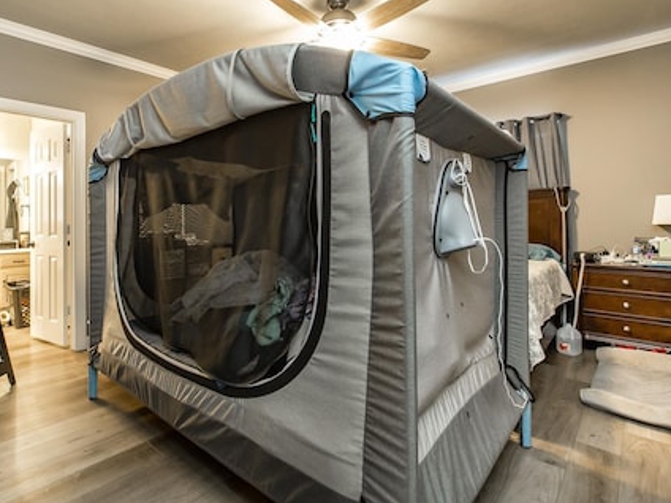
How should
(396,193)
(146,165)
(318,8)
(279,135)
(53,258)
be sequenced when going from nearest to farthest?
(396,193) → (279,135) → (146,165) → (318,8) → (53,258)

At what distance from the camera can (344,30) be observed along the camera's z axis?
105 inches

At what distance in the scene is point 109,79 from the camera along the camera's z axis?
340cm

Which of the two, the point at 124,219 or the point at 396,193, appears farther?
the point at 124,219

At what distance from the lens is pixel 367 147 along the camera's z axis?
113 cm

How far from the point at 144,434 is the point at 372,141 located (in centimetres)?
193

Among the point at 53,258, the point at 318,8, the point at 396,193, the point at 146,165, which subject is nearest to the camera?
the point at 396,193

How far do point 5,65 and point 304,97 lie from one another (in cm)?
306

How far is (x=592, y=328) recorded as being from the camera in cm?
372

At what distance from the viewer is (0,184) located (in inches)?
178

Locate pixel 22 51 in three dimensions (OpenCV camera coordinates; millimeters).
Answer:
(-2461, -1573, 2822)

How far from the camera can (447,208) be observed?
1.44m

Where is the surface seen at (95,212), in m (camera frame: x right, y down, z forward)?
(-1.46, -0.24, 2.31)

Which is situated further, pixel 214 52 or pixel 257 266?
pixel 214 52

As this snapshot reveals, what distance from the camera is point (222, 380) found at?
1.52 metres

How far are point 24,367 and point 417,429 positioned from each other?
124 inches

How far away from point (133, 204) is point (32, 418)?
136 cm

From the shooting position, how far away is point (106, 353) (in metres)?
2.24

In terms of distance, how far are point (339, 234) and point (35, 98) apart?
318 centimetres

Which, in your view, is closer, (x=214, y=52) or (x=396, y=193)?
(x=396, y=193)

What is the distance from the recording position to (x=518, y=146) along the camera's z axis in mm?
1910

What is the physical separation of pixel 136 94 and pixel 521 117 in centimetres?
380

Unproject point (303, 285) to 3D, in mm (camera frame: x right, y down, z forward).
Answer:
(-112, 102, 1287)
